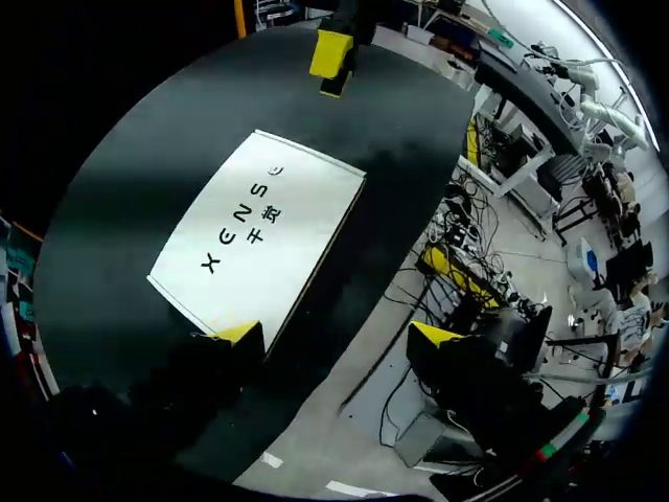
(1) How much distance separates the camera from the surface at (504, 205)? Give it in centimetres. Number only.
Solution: 124.3
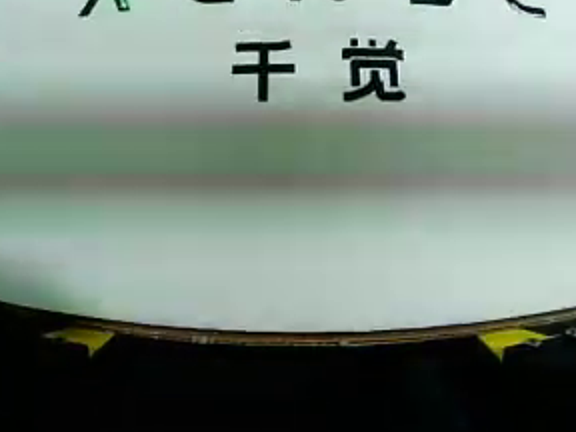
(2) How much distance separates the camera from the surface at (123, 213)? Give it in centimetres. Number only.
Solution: 8.3
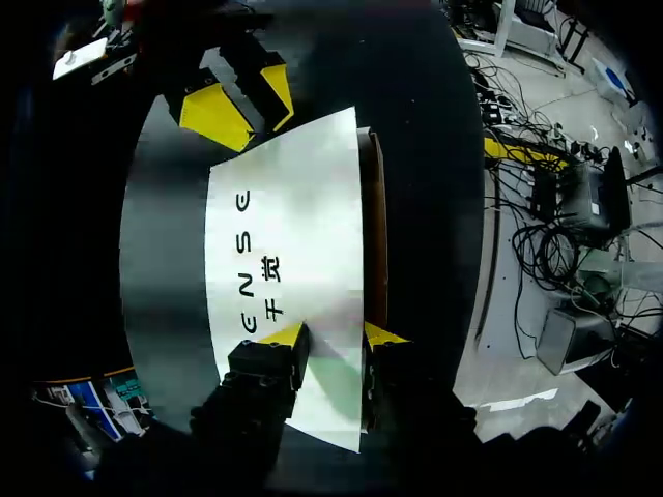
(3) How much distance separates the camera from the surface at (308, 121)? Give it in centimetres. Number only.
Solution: 17.0
